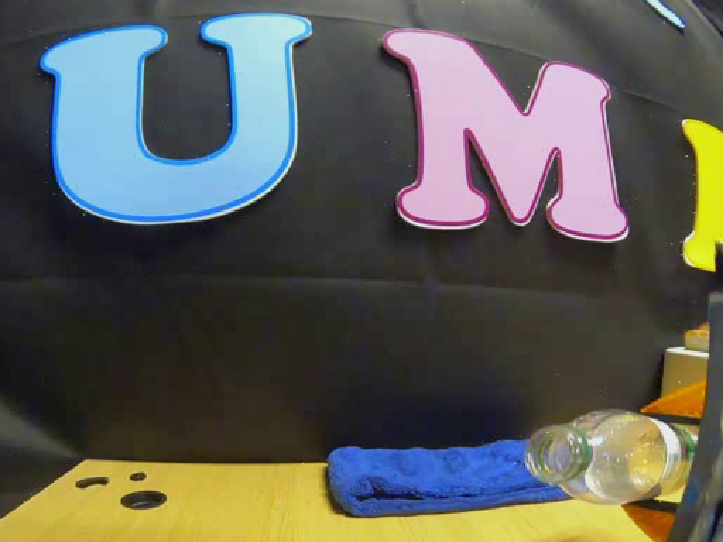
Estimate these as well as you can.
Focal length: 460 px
Question: Checking: how far is the folded blue towel at pixel (x=437, y=477) from my camera right now? Report lengths in centimetres.
Answer: ~46.8 cm

Question: Checking: how far is point (x=509, y=369) from my camera right now? Report lengths in centimetres.
Answer: ~55.0 cm

Question: Checking: how far is point (x=58, y=448) from my camera right now? Report lengths in centimetres.
Answer: ~47.5 cm

Question: Checking: how far is point (x=204, y=453) from my camera right now? Report lengths in centimetres.
Answer: ~52.2 cm

Question: Checking: how far is point (x=237, y=321) from my camera right now? Report lengths in centimetres.
Answer: ~49.1 cm

